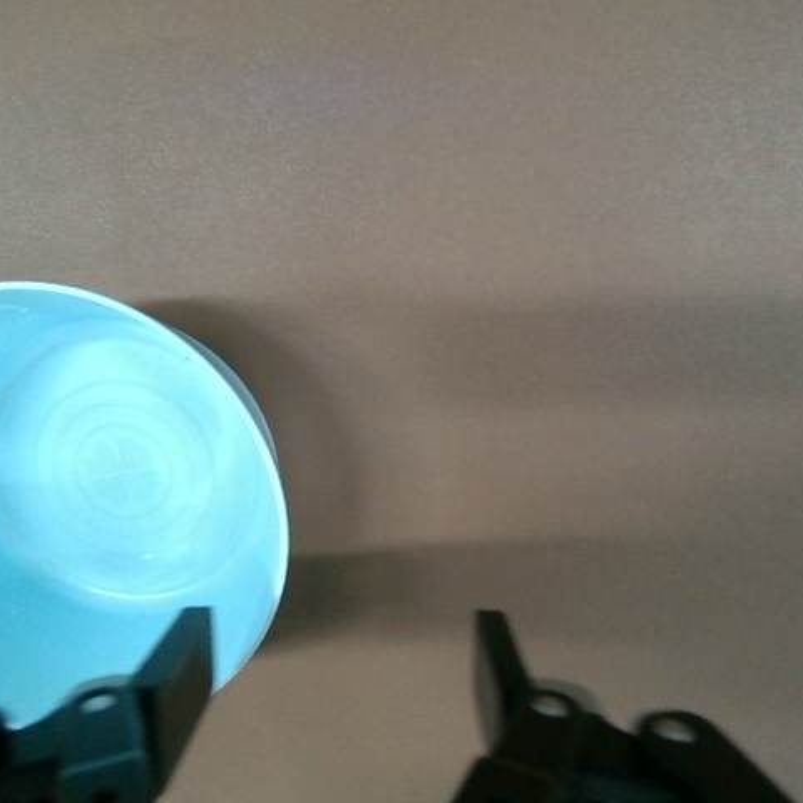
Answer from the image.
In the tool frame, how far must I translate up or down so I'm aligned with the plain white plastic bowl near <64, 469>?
up: 3.6 centimeters
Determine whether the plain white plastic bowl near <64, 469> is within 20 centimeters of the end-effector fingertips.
yes
